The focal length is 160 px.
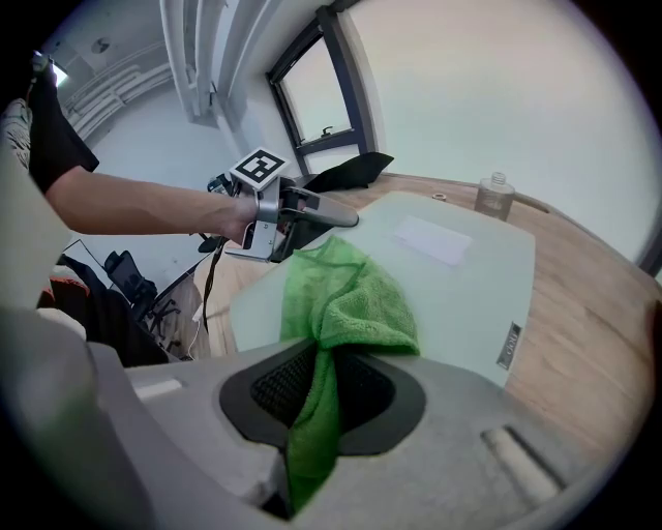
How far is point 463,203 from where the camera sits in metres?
0.279

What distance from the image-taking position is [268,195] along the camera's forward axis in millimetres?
172

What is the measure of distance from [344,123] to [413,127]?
508mm

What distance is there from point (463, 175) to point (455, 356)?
3.019 ft

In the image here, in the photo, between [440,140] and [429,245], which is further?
[440,140]

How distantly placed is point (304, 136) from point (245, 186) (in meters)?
1.612

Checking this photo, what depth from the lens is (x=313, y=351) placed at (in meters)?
0.097

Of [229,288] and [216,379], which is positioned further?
[229,288]

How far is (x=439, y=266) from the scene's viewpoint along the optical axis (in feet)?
0.432

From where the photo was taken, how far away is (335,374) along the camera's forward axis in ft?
0.317

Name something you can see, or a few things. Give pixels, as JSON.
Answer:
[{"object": "small dark tag", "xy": [508, 345]}]

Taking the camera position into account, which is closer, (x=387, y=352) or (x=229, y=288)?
(x=387, y=352)

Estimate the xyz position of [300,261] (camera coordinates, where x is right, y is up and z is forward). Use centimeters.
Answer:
(-2.8, 0.0, 15.4)

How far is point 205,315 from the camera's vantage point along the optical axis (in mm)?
255

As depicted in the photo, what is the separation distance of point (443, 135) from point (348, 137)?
1.986 feet

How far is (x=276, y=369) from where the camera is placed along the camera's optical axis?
6.2cm

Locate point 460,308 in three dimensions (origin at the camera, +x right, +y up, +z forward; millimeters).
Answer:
(105, -37, 99)

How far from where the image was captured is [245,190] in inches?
7.24
